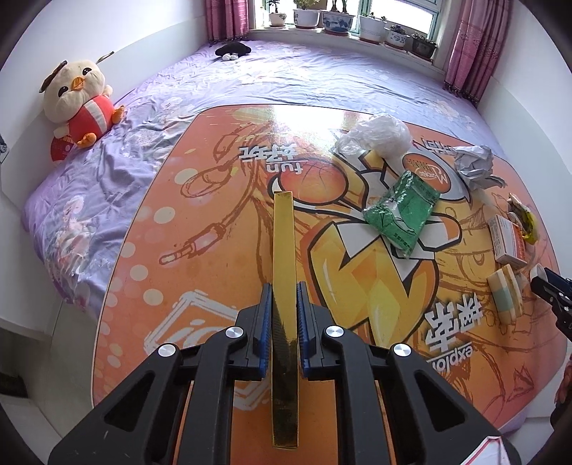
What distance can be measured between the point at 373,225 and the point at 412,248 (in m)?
0.035

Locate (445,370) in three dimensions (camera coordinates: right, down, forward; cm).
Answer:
(11.1, 9.3, 9.9)

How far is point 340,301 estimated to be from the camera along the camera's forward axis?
12.9 centimetres

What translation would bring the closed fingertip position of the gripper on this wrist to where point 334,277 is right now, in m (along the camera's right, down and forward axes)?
(0.032, -0.008, 0.007)

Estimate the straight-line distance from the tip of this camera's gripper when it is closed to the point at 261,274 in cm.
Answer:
1.9

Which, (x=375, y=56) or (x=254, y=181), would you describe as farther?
(x=375, y=56)

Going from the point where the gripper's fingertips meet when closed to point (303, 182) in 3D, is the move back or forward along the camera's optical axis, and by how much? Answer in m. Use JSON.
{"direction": "forward", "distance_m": 0.049}

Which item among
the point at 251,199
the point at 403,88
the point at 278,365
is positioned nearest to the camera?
the point at 278,365

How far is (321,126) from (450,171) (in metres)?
0.166

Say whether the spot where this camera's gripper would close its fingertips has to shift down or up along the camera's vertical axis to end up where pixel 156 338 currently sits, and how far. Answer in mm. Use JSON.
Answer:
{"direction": "down", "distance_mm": 32}

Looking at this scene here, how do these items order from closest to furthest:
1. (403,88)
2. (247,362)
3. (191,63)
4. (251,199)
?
(247,362), (251,199), (403,88), (191,63)

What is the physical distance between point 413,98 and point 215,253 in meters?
1.257

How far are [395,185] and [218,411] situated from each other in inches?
7.74

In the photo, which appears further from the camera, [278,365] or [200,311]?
[200,311]

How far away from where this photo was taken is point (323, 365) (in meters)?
0.066

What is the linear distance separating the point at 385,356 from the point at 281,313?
55 mm

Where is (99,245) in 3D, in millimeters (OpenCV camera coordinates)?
(-461, 25, 401)

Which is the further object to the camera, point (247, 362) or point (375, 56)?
point (375, 56)

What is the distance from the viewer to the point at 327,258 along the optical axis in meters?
0.144

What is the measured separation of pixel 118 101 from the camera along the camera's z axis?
796 millimetres

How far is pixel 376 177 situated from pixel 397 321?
0.128 meters

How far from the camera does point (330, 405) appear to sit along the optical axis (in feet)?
0.315

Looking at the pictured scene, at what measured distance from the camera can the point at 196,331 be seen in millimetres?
118

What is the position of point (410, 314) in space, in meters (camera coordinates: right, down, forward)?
(0.084, 0.053, 0.122)

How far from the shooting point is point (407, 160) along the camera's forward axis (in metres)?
0.203

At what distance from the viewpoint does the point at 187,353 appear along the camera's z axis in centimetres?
7.1

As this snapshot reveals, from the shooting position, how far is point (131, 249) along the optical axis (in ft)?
0.477
